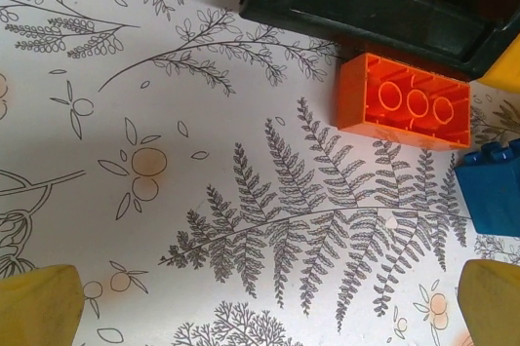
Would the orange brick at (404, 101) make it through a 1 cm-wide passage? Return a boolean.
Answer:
False
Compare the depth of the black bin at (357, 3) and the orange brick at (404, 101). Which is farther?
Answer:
Probably the orange brick.
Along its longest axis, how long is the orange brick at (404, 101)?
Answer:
Estimated 6.6 cm.
